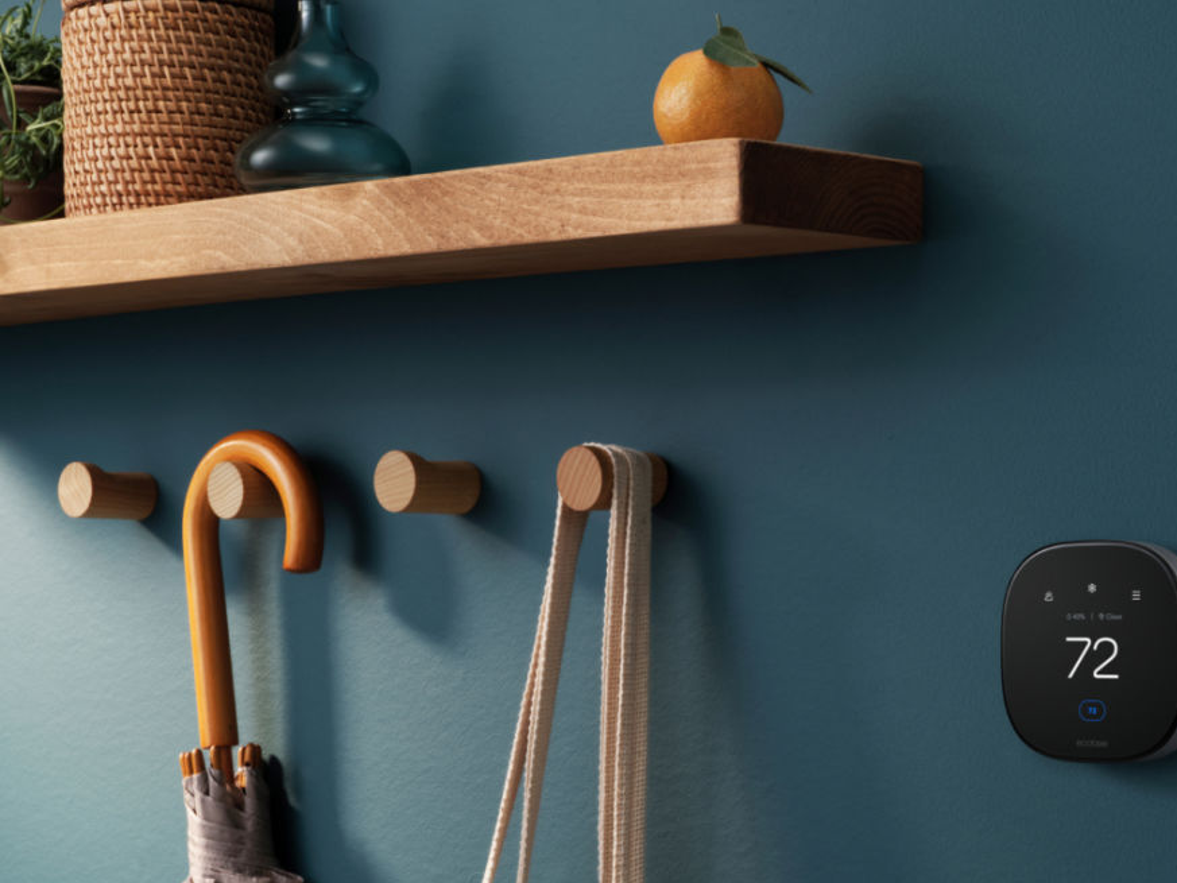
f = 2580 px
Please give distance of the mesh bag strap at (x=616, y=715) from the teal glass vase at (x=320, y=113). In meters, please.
roughly 0.34 m
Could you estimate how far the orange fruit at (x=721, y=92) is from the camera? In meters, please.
roughly 1.16 m
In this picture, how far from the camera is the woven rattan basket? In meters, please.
roughly 1.34 m
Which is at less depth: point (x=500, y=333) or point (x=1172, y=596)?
point (x=1172, y=596)
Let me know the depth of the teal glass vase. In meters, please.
roughly 1.31 m
